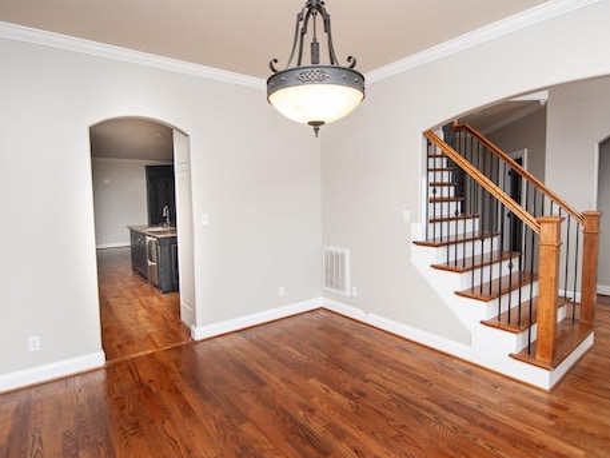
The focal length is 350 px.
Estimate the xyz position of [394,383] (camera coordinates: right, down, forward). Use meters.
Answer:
(0.69, 1.19, 2.75)

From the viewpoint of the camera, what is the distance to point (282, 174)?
13.7 ft

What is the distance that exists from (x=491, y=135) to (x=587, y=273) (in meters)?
4.31

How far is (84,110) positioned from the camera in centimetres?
298

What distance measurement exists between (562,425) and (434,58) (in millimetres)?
2938

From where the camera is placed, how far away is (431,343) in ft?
11.0

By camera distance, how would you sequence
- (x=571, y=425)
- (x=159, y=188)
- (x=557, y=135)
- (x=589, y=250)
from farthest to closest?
1. (x=159, y=188)
2. (x=557, y=135)
3. (x=589, y=250)
4. (x=571, y=425)

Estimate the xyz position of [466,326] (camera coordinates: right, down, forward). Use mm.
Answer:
(1400, 838, 3070)

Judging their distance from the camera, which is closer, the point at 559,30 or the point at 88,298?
the point at 559,30

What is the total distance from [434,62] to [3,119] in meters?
3.54

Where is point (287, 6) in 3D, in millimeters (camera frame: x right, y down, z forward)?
(-117, -1519, 2362)

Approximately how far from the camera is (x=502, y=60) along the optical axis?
266 centimetres

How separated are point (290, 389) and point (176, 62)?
3.08 m

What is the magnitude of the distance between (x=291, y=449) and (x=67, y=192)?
2600 millimetres

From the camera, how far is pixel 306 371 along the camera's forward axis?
2.98m

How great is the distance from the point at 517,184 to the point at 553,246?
14.7ft

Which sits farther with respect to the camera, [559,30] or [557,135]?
[557,135]

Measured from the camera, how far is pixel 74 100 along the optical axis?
2.93 m

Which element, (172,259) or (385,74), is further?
(172,259)

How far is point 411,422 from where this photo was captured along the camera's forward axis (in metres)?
2.28

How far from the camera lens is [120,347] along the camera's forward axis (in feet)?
11.6

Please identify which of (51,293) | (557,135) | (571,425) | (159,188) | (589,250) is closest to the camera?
(571,425)

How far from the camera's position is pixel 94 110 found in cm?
303
